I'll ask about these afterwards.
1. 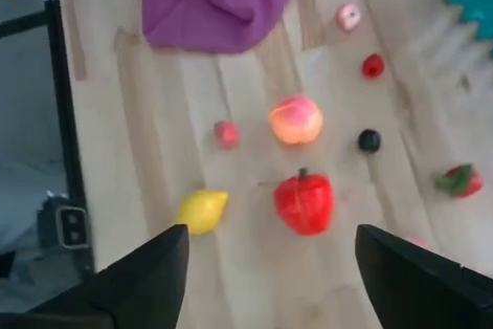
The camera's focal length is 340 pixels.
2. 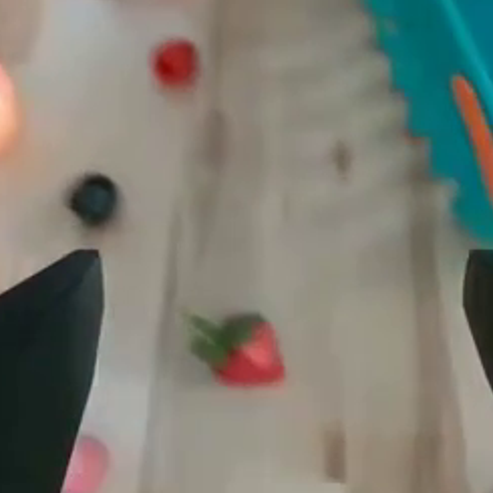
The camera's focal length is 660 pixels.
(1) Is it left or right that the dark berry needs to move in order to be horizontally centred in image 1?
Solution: left
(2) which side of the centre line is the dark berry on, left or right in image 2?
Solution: left
